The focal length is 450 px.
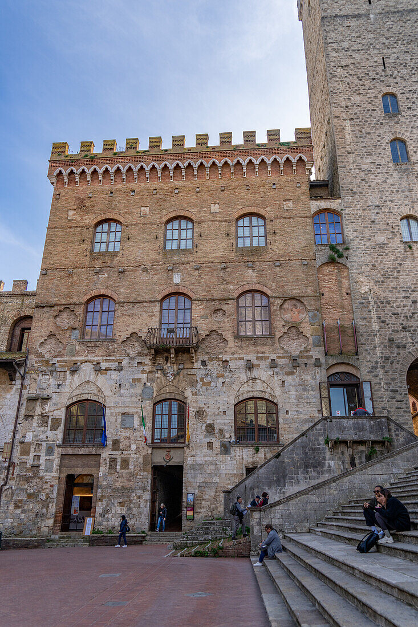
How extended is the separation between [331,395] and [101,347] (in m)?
10.8

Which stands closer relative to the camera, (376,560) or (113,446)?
(376,560)

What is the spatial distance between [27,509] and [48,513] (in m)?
1.00

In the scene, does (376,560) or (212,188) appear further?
(212,188)

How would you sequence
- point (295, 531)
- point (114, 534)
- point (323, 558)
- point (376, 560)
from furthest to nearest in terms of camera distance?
point (114, 534) > point (295, 531) > point (323, 558) > point (376, 560)

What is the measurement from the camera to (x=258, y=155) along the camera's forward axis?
24156mm

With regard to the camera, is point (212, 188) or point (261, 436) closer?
point (261, 436)

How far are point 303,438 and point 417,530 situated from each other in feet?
30.5

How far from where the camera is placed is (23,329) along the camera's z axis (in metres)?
24.6

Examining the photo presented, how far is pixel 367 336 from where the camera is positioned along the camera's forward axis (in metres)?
20.4

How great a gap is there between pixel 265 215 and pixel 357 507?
1487cm

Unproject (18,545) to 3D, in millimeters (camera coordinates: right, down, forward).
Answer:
(-7725, 9402, 18266)

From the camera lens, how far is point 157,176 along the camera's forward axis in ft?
80.7

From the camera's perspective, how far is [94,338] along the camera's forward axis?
21.7 meters

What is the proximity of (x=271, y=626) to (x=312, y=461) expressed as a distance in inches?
431

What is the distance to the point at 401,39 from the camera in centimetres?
2509

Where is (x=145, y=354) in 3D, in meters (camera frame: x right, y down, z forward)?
(-2.96, 1.93, 21.03)

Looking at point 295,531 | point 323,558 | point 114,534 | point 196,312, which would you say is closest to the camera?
point 323,558

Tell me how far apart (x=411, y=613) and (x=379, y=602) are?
0.53 meters

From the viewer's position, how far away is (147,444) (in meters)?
19.6

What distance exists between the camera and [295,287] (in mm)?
21594

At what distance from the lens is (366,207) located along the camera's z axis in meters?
22.4

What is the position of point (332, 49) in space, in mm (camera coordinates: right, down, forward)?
(6992, -14970, 25562)
